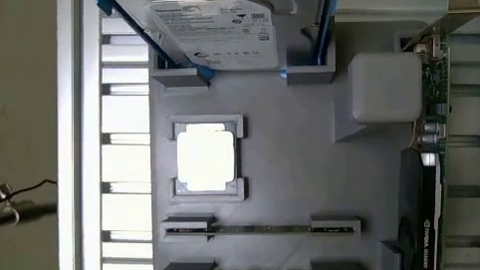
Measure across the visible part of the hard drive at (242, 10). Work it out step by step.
Real span ≈ 9.9 cm
Endpoints: (137, 23), (327, 0)
Span in pixels = √((327 − 137)² + (23 − 0)²) = 191 px
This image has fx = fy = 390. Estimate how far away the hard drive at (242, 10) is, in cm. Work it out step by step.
Depth = focal length × real span ÷ span in pixels = 390 × 9.9 ÷ 191 = 20.2 cm
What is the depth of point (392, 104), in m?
0.161
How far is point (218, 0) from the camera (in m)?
0.180
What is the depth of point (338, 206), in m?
0.300
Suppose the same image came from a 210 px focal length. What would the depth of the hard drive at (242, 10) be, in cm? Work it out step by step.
Depth = focal length × real span ÷ span in pixels = 210 × 9.9 ÷ 191 = 10.9 cm
